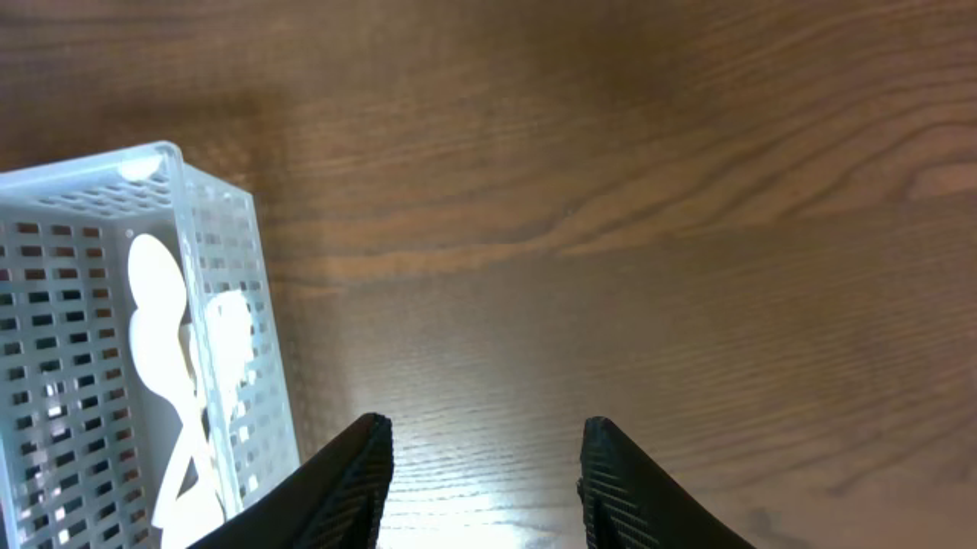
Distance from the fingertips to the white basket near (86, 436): 13 inches.
